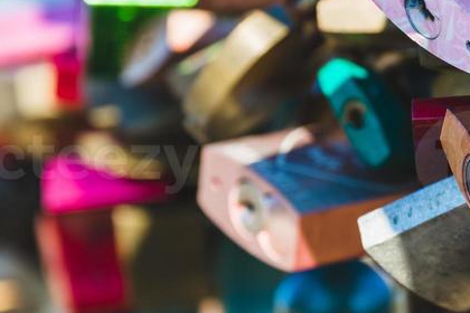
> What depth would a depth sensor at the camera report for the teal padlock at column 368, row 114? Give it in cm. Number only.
36.8
